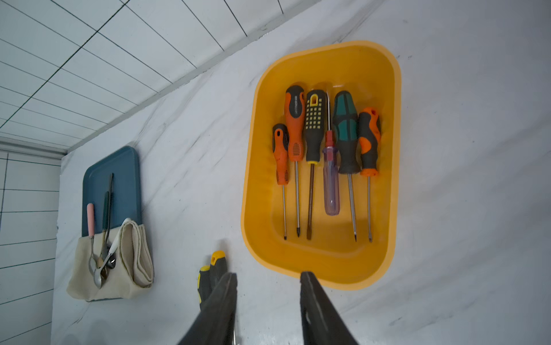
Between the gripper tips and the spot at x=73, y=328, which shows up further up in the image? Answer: the gripper tips
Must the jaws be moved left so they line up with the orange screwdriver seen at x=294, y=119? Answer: no
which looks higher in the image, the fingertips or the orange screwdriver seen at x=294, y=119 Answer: the orange screwdriver seen at x=294, y=119
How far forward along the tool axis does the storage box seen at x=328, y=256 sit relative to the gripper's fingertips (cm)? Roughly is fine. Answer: 11
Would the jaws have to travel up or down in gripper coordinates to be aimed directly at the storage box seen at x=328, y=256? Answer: down
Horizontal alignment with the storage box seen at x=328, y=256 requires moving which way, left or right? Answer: right
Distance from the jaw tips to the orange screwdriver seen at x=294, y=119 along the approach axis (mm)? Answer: 207
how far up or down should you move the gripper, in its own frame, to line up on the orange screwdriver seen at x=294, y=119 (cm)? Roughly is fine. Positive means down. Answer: -3
